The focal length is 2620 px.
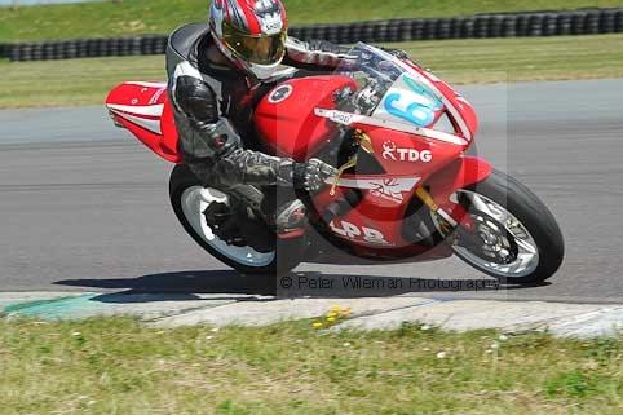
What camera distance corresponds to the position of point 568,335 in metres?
10.9

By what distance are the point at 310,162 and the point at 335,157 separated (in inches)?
7.2

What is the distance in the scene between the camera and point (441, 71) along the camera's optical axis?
46243 millimetres

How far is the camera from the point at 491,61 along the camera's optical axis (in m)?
50.8

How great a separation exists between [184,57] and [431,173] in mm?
1590

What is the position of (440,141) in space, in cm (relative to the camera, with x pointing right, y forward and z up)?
(61, 1236, 31)

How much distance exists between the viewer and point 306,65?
14.0 metres

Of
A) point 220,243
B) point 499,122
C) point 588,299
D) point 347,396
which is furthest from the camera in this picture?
point 499,122

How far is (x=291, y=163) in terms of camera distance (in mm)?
12960

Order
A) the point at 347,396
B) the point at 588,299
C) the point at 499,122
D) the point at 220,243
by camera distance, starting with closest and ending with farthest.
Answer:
the point at 347,396, the point at 588,299, the point at 220,243, the point at 499,122

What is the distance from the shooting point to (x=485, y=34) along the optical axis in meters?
69.0

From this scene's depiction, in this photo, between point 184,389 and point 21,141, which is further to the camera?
point 21,141

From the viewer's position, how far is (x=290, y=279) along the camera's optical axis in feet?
47.6

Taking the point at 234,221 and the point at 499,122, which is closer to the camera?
the point at 234,221

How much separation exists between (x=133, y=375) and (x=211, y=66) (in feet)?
10.9

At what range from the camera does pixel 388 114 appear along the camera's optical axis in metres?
12.4

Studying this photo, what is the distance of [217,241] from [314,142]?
2.03m

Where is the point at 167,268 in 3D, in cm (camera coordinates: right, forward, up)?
(-86, 1564, -36)

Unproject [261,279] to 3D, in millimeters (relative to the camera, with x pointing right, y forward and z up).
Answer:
(-279, 14732, -406)

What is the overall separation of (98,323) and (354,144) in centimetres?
154

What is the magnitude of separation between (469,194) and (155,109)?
2321 mm

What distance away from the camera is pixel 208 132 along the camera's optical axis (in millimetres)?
12986

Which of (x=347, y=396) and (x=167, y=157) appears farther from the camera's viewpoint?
(x=167, y=157)
